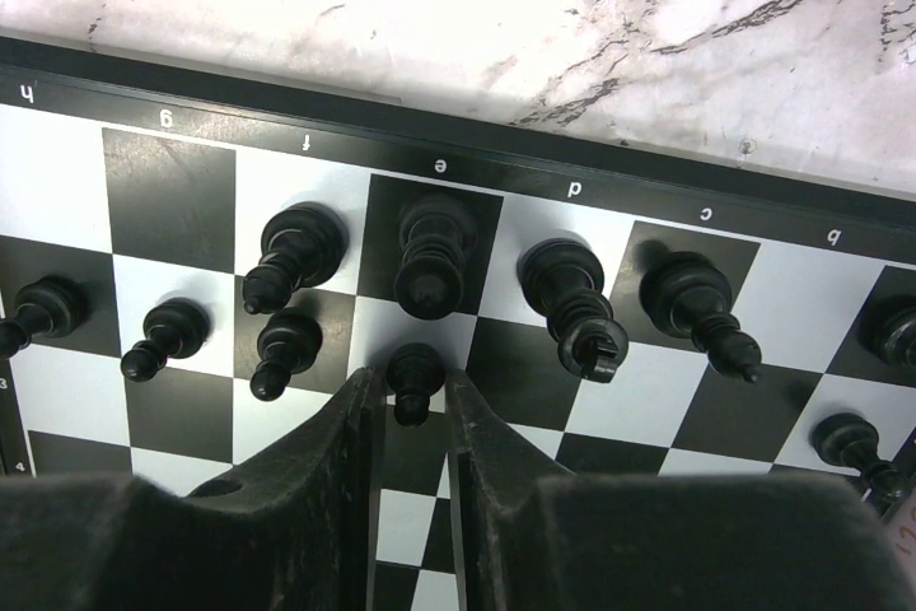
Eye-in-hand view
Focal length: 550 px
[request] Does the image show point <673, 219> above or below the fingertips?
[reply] above
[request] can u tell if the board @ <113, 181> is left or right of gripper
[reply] left
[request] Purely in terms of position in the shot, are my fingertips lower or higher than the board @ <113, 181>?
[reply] lower
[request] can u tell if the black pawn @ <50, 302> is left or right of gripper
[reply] left
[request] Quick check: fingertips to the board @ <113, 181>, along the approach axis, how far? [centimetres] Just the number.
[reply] 2.7
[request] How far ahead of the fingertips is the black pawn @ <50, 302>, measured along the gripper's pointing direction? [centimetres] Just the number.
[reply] 1.0
